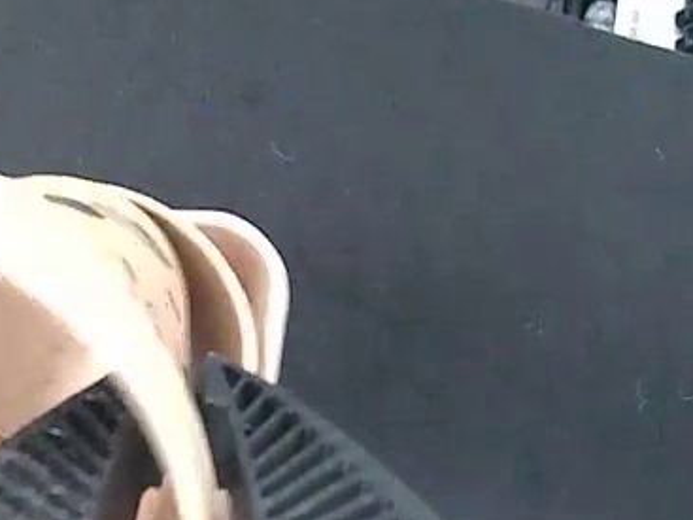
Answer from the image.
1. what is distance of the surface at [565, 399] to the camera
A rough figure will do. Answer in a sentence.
The z-distance from the camera to the surface at [565, 399] is 0.35 metres.
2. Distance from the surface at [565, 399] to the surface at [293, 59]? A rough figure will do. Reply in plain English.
Straight-line distance, the surface at [293, 59] to the surface at [565, 399]: 0.17 metres.
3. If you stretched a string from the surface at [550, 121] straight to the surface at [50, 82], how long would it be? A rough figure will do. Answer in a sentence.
The distance of the surface at [550, 121] from the surface at [50, 82] is about 0.21 metres.
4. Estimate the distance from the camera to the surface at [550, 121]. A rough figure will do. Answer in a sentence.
The distance from the camera to the surface at [550, 121] comes out to 0.37 metres.
